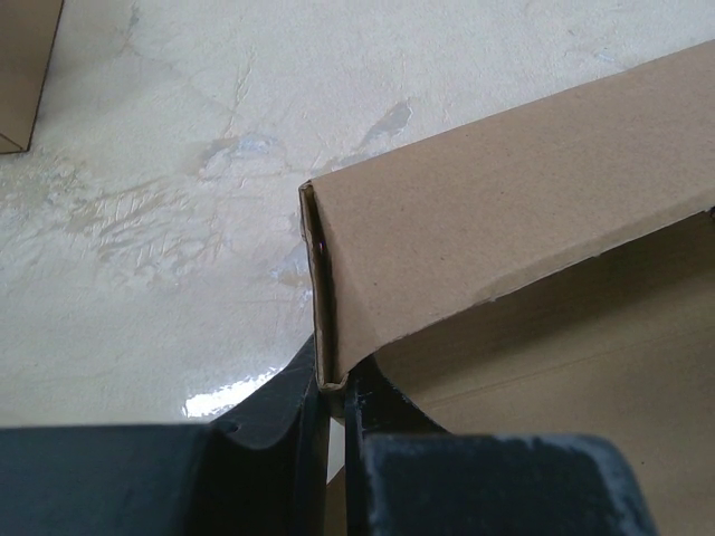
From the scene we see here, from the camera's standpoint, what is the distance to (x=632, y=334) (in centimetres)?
18.6

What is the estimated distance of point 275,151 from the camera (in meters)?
0.24

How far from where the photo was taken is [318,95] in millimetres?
243

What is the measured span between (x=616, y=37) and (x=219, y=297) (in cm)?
24.8

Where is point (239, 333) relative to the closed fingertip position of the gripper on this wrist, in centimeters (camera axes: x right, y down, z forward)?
(-5.2, 0.5, 6.2)

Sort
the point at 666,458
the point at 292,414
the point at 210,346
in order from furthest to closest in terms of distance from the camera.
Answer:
the point at 210,346
the point at 666,458
the point at 292,414

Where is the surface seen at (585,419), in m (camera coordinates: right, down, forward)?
(0.092, 0.061, 0.179)

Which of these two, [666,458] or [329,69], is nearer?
[666,458]

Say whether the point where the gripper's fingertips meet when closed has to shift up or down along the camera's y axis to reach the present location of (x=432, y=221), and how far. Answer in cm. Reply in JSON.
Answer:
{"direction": "up", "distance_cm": 3.7}

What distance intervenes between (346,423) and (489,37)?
0.779 feet

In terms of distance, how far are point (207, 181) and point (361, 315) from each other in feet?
0.57

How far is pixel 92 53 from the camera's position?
0.27 m

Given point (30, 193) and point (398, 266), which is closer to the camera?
point (398, 266)

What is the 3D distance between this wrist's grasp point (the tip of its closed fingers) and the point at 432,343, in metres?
0.06

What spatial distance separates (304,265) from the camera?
0.22m

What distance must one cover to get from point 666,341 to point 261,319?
0.18 meters

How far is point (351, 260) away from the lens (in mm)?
101

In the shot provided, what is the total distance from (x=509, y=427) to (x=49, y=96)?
0.32 meters

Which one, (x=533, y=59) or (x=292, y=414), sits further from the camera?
(x=533, y=59)

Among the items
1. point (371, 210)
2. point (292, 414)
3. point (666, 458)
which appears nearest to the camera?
point (292, 414)

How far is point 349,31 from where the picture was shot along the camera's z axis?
0.25 m

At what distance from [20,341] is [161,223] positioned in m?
0.09

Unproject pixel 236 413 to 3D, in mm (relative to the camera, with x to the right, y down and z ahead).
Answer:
(-24, 27, 82)

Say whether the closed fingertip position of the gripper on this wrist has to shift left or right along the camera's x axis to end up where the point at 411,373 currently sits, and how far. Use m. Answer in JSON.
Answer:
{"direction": "right", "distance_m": 0.028}

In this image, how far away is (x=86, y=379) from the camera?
21.4 cm

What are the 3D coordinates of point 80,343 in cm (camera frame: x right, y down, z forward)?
(-14.5, 3.7, 22.0)

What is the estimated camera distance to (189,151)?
0.24m
